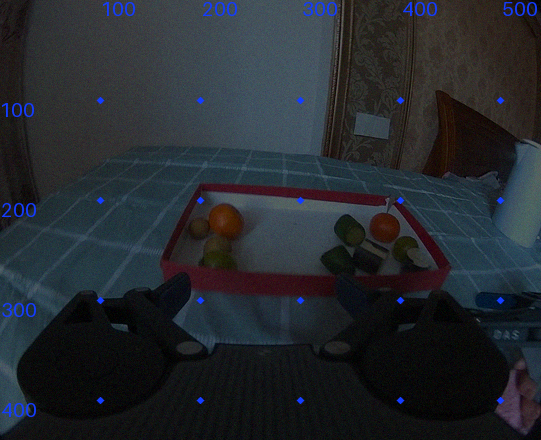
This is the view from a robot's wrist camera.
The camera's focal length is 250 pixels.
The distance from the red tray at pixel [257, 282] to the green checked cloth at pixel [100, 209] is 288 mm.
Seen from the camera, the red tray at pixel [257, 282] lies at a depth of 213 mm.
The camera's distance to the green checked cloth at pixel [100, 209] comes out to 338 mm.
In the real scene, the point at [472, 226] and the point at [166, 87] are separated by 970 mm, point to point.
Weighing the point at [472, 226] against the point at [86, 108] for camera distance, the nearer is the point at [472, 226].
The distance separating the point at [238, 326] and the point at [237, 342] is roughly 16 mm.
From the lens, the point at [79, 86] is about 655 mm away.
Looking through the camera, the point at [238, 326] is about 194 mm away.
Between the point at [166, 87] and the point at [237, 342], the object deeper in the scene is the point at [166, 87].
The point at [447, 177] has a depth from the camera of 908 mm.
